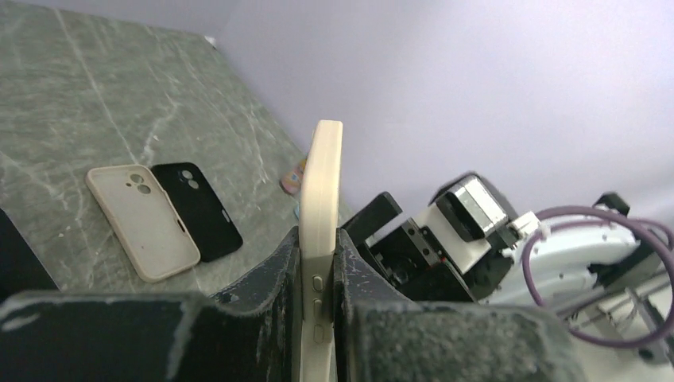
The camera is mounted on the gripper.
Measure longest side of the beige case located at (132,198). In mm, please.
About 153 mm.
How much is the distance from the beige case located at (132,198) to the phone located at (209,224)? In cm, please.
About 10.0 cm.
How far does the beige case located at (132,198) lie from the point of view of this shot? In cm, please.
About 41.0 cm.
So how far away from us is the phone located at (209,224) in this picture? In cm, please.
About 47.0 cm.
